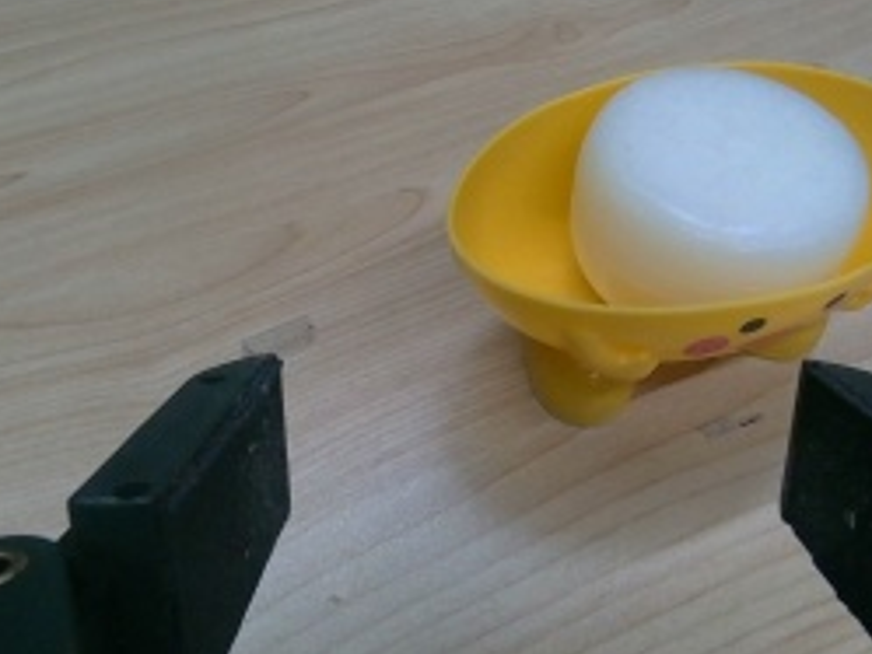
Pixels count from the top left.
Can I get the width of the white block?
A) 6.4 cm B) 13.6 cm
A) 6.4 cm
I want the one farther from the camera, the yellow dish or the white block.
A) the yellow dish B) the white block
A) the yellow dish
